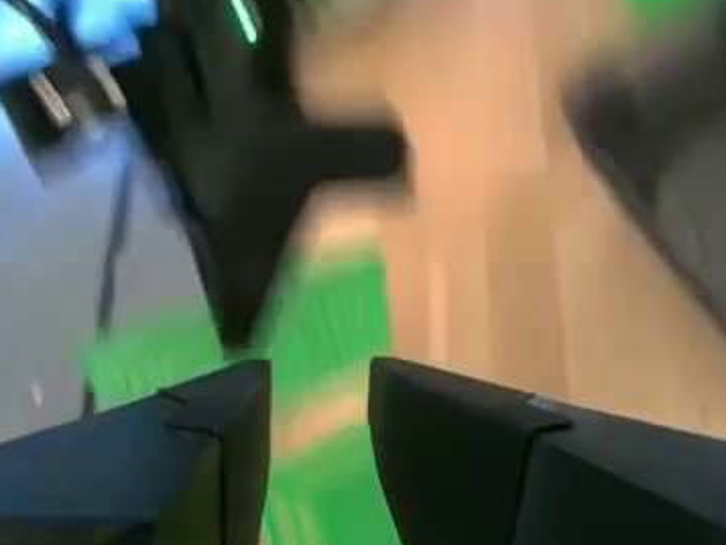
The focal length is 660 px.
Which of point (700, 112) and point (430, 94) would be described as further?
point (430, 94)

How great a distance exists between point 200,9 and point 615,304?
33.9cm

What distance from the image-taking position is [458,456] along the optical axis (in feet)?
0.269

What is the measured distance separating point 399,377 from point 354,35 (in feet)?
2.133

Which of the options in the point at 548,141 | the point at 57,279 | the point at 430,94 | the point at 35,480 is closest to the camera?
the point at 35,480

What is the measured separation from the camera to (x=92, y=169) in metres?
2.755

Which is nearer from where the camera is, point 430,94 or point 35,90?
point 35,90

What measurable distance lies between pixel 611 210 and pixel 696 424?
0.501 feet

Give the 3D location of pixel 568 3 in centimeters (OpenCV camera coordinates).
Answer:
(16.6, -22.3, 57.6)

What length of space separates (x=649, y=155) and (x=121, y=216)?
7.762 ft

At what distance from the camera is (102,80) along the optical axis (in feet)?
0.699

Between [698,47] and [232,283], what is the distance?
31.7 centimetres

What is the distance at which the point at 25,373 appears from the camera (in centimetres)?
241.6

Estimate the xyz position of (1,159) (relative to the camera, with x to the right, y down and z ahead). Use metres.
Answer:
(-1.904, -0.598, 3.216)

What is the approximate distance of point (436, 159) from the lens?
57.7cm

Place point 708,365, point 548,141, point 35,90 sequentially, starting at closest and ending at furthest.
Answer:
point 35,90, point 708,365, point 548,141

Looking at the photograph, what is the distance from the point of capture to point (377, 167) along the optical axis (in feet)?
0.681

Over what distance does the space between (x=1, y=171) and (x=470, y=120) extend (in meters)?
3.275

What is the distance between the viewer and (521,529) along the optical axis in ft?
0.229

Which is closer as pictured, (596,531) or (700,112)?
(596,531)

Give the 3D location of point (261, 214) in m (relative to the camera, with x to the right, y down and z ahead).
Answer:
(-0.038, -0.021, 0.238)

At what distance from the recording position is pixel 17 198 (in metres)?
2.986

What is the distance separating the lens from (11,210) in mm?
2976
